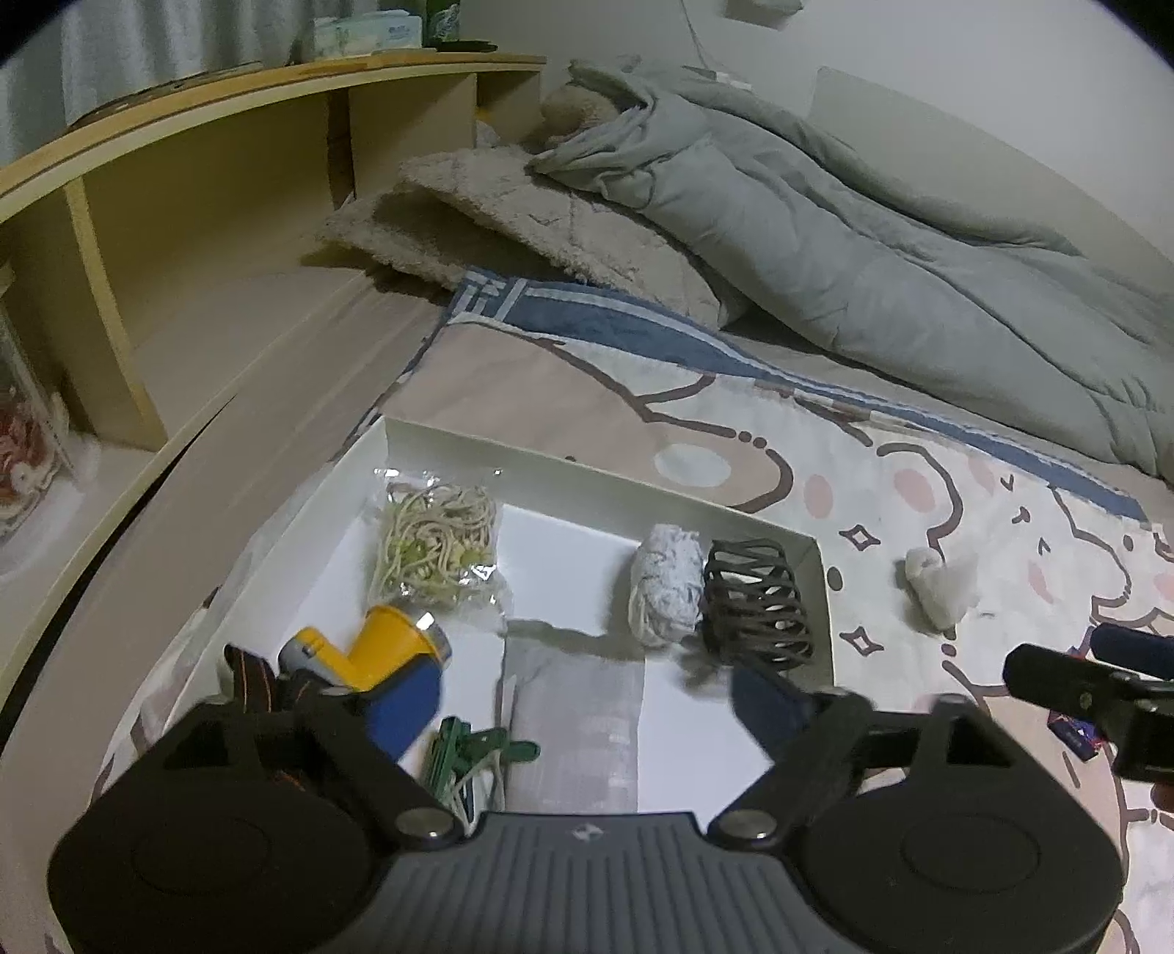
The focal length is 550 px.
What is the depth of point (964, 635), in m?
0.36
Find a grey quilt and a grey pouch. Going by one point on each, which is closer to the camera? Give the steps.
Grey quilt: pixel (992, 316), depth ~ 58.0 cm
Grey pouch: pixel (572, 697), depth ~ 27.7 cm
Depths: 27.7 < 58.0
Closer to the camera: grey pouch
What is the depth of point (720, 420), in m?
0.49
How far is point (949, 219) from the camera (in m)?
0.69
